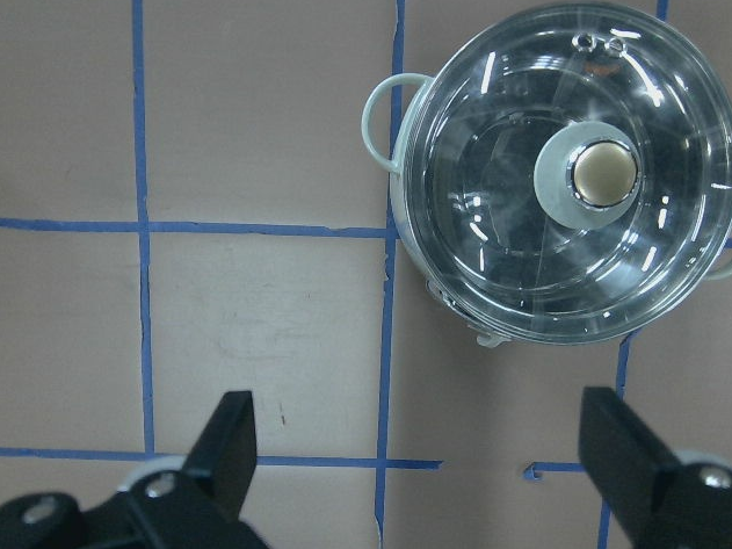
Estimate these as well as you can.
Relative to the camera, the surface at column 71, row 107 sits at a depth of 50.6cm.
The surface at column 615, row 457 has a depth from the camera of 12.2cm.
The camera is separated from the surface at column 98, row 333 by 54.0cm.
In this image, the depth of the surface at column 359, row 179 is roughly 51.4cm.
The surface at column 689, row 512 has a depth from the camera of 8.8cm.
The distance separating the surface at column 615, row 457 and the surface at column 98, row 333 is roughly 52.6cm.
